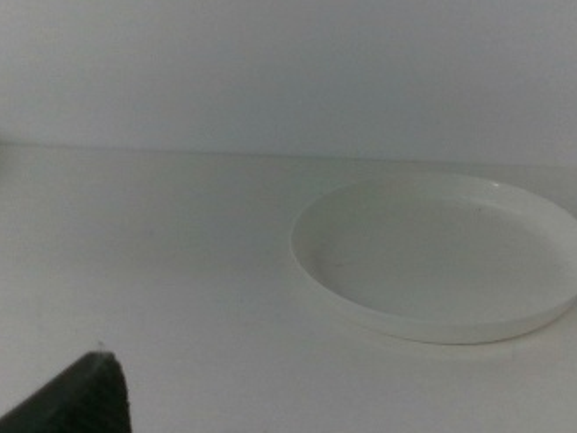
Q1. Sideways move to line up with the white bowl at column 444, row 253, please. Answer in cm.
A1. Right: 6.5 centimeters.

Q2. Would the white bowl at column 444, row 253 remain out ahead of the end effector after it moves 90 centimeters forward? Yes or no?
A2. No.

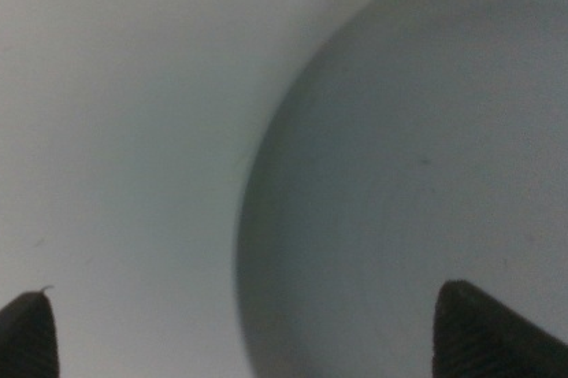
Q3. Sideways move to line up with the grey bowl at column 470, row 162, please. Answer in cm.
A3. Right: 7.3 centimeters.

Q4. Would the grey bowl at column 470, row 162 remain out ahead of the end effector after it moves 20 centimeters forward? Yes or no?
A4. No.

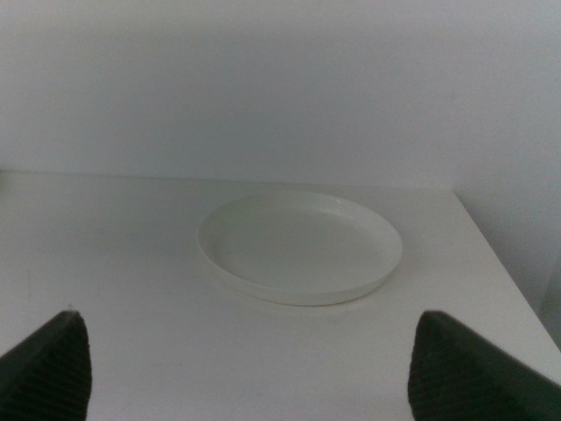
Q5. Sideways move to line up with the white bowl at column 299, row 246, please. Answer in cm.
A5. Right: 6.5 centimeters.

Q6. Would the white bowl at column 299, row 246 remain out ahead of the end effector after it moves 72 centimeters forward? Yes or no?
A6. No.

